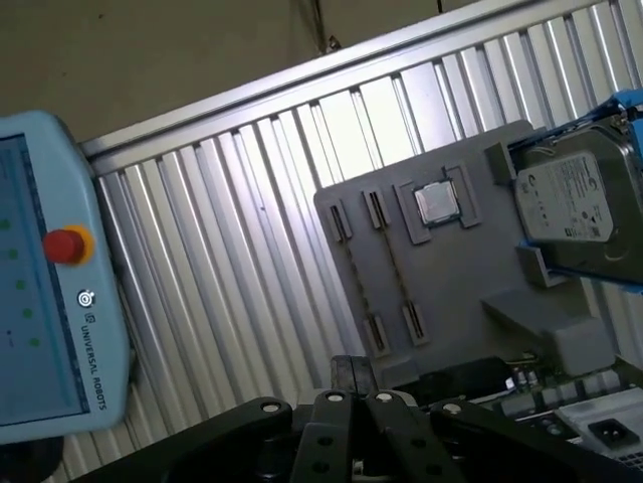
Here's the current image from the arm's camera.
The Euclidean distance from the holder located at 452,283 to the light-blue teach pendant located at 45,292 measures 37.6 cm.
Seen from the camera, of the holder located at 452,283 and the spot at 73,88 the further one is the spot at 73,88.
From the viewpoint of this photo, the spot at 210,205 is 38.3 cm away.
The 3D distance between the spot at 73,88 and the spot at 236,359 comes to 125.6 cm.
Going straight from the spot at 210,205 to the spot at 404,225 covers 18.5 cm.
